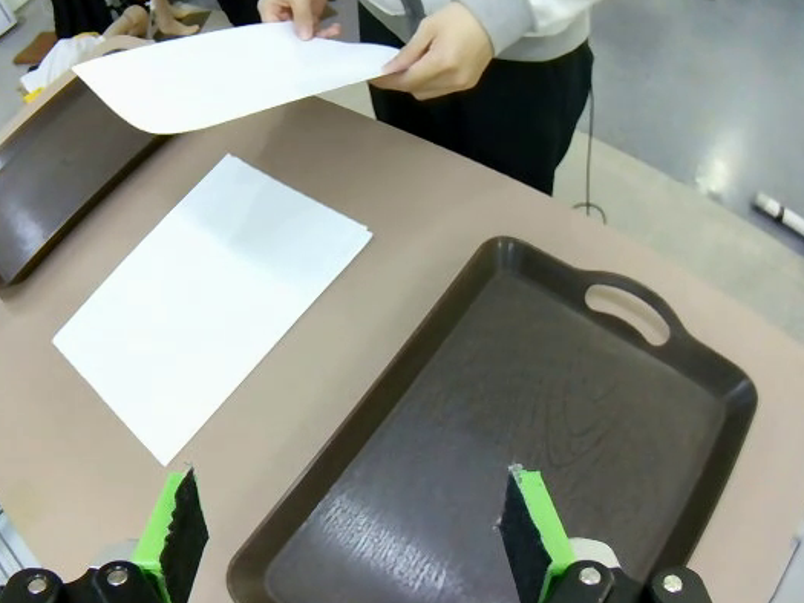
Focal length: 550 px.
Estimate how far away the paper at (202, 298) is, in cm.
56.9
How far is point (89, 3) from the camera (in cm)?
230.0
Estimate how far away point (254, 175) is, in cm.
60.6
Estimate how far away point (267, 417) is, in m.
0.470
